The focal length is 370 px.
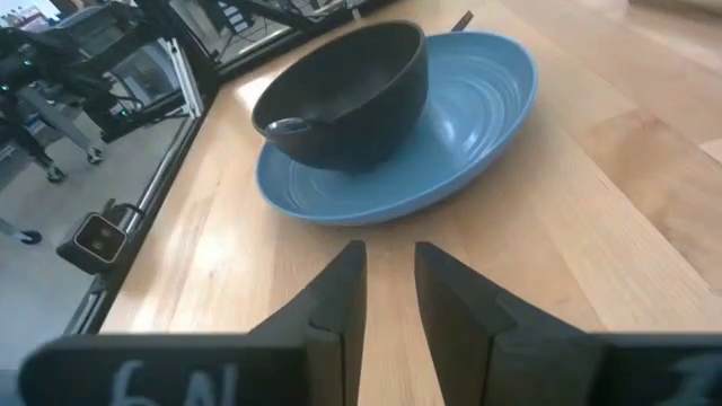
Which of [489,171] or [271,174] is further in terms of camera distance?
[271,174]

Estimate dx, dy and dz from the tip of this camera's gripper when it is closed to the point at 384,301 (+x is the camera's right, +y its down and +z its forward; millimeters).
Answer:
(4, 42, 121)

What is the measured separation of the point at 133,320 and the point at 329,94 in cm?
27.1

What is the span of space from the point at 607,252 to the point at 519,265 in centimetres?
4.4

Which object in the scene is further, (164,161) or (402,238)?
(164,161)

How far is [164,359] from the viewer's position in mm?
35

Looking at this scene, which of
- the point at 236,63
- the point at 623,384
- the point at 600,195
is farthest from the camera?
the point at 236,63

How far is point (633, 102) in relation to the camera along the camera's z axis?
25.3 centimetres

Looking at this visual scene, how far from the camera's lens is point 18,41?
0.625 meters

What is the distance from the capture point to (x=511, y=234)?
0.225m

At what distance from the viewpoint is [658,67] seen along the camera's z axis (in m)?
0.265

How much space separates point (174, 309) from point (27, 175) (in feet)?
14.453

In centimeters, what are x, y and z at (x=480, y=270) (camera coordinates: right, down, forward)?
(7.0, 3.9, 21.7)

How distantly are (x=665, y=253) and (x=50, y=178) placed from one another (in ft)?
15.790

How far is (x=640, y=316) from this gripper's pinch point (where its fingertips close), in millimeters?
134

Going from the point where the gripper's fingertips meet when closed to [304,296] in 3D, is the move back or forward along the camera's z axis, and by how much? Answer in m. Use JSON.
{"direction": "back", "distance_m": 0.037}

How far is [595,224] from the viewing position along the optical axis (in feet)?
0.674

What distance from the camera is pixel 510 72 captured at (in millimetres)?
304

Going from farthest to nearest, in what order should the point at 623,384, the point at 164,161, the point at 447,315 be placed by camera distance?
the point at 164,161 > the point at 447,315 > the point at 623,384

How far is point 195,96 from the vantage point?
0.661m

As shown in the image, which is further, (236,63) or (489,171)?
(236,63)

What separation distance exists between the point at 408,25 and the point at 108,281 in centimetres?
37.5

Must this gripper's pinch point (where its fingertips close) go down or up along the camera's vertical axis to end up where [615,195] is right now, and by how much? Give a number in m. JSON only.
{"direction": "up", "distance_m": 0.024}

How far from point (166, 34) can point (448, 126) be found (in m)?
0.581

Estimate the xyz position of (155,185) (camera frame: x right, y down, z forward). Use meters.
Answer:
(-0.277, -0.026, 0.491)

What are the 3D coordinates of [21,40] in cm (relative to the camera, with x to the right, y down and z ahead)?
(-58.6, -28.4, 62.9)

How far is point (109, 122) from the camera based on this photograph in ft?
2.437
